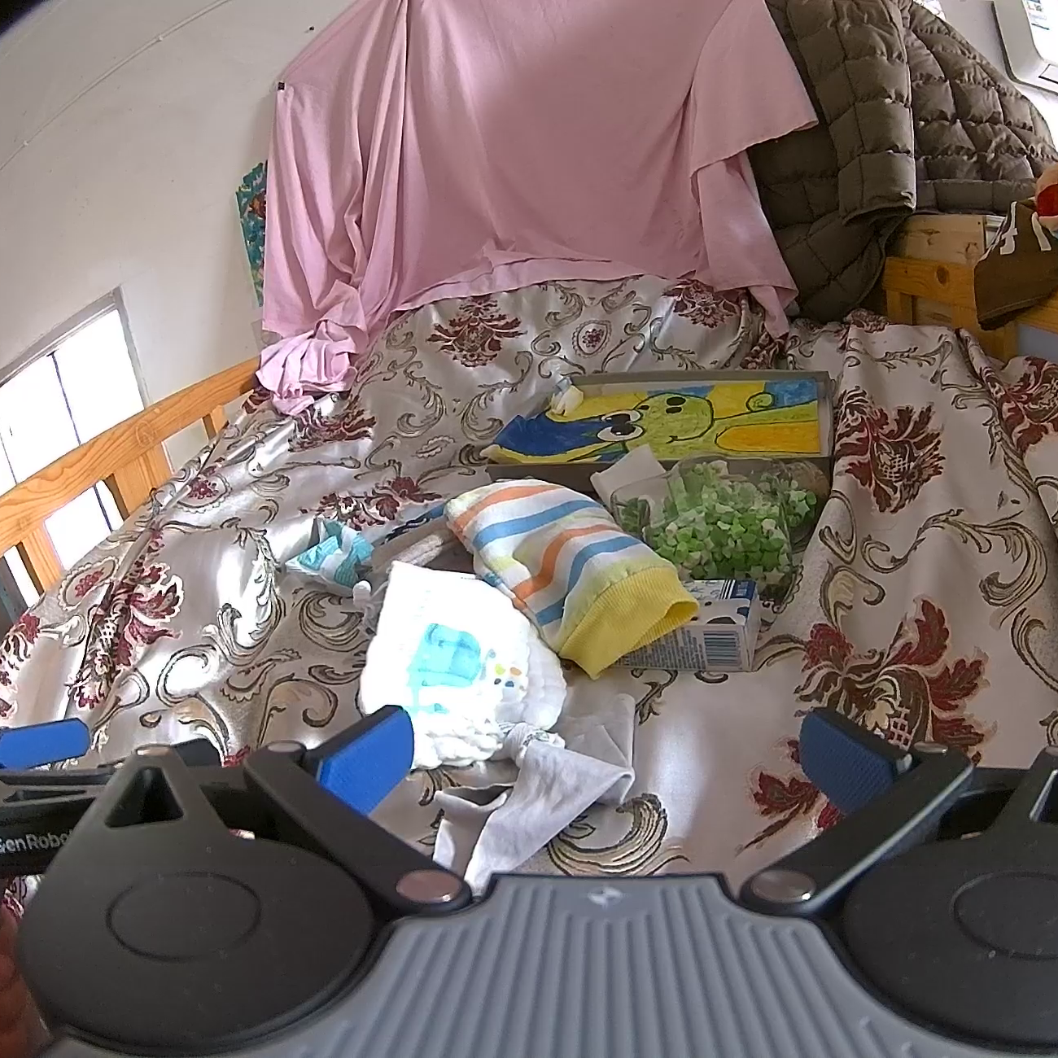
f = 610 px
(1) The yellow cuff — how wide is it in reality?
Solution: 4.0cm
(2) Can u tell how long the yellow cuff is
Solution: 8.9cm
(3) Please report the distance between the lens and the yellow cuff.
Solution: 36.3cm
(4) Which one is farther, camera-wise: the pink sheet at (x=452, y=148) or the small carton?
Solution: The pink sheet
